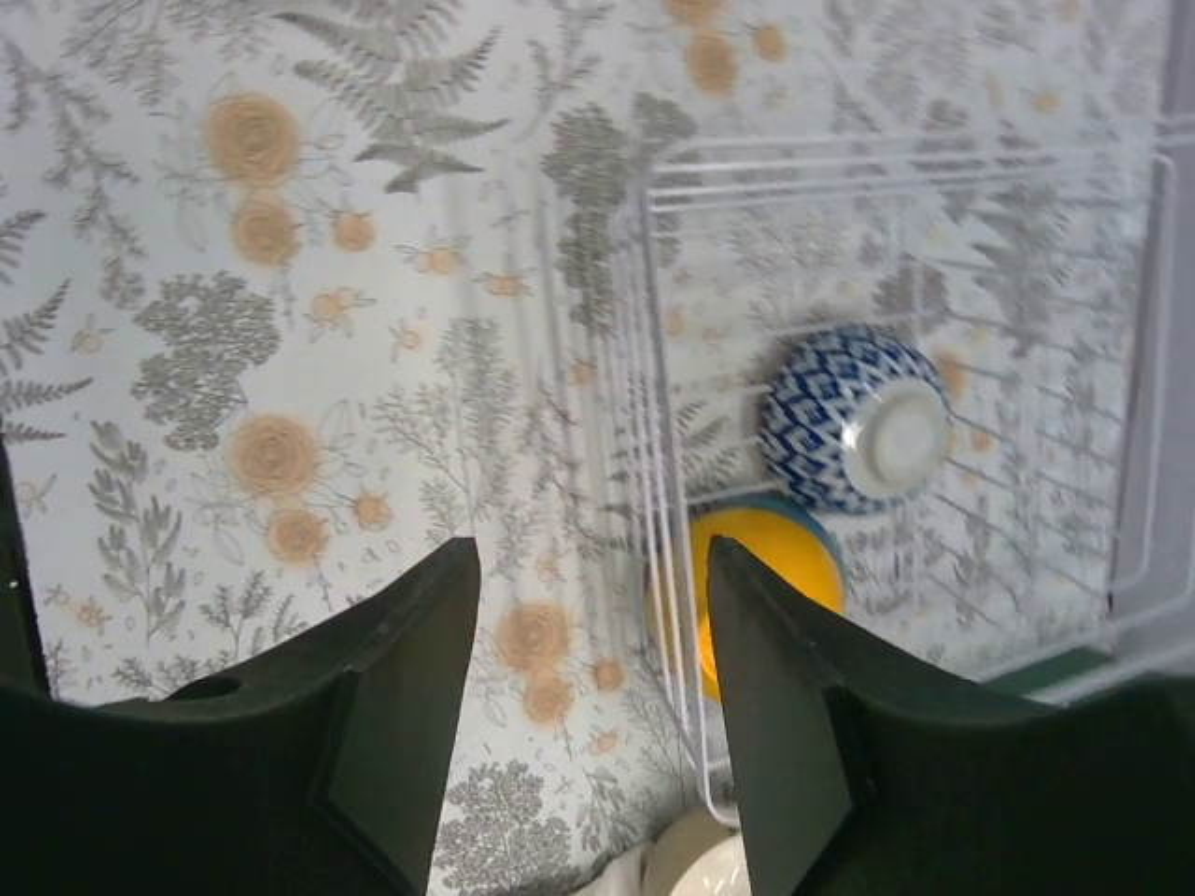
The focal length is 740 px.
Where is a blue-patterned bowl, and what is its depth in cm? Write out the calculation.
Location: (856, 409)
Endpoints: (795, 501), (911, 347)
Apparent span = √((911 − 795)² + (501 − 347)²) = 193 px
Physical span ≈ 10.5 cm
Distance = focal length × physical span ÷ apparent span = 740 × 10.5 ÷ 193 = 40.3 cm
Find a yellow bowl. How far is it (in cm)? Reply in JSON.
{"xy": [777, 532], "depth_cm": 38.7}
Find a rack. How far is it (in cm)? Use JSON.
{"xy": [994, 243], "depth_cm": 48.2}
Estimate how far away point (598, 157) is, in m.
0.385
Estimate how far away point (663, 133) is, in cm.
39.4
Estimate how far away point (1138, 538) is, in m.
0.577
